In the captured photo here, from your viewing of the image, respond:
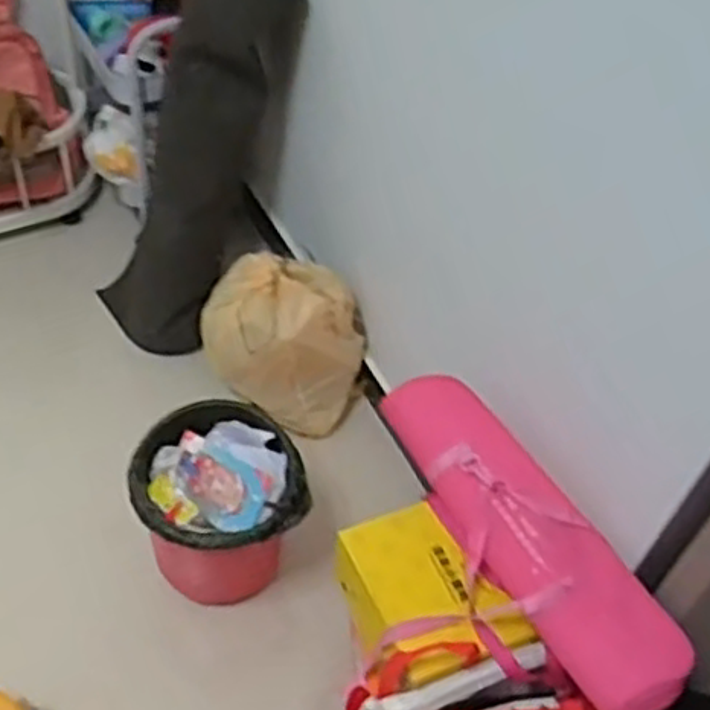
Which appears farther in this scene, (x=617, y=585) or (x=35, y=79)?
(x=35, y=79)

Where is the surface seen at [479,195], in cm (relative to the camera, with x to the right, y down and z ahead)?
(20.8, -27.0, 159.3)

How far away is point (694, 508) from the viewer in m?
1.148

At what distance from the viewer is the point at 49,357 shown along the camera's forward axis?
217.9 centimetres

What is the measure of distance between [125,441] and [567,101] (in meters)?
1.082

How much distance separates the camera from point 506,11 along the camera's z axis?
1.330 meters

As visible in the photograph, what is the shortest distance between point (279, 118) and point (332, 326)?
1.592ft

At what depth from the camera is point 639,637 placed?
3.757 feet

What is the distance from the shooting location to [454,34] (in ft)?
4.750

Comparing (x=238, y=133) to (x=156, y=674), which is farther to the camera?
(x=238, y=133)

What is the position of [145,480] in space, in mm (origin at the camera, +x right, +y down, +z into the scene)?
(-333, 199, 1462)

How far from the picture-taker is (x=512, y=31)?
4.390 ft

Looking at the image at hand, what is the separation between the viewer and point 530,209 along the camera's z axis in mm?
1459

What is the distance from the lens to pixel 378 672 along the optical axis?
126.3cm

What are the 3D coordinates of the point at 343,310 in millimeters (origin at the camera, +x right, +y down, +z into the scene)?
(-24, -86, 1783)

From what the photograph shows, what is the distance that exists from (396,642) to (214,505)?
40.4 centimetres

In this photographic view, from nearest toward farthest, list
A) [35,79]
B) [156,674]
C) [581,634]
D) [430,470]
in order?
[581,634]
[430,470]
[156,674]
[35,79]

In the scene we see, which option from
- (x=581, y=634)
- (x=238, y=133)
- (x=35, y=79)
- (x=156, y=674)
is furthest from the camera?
(x=35, y=79)

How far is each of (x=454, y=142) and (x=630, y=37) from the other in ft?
1.613

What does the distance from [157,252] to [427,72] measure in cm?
67.4

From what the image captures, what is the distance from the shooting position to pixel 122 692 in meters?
1.486

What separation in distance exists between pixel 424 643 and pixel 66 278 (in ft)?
4.626
